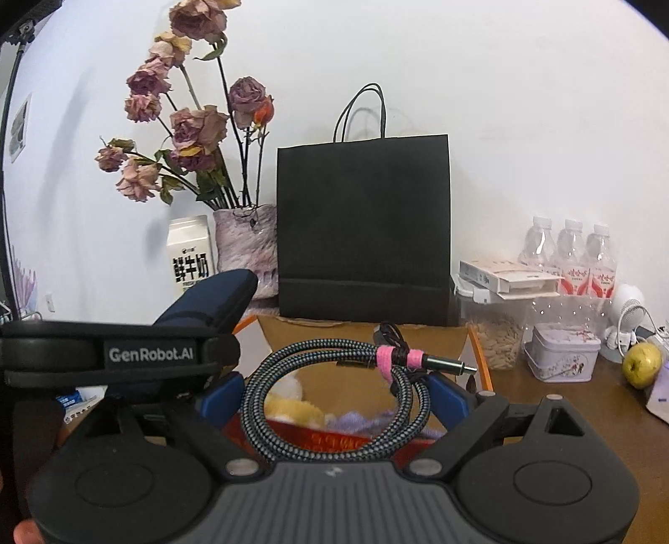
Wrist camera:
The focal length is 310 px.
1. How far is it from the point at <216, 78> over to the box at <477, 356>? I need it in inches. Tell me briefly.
Just about 27.5in.
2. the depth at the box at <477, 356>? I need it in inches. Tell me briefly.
About 12.4in from the camera.
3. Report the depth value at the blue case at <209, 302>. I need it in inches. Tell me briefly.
7.6in from the camera.
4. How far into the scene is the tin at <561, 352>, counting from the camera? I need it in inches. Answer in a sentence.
I'd say 13.1in.
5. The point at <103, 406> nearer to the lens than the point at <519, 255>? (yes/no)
Yes.
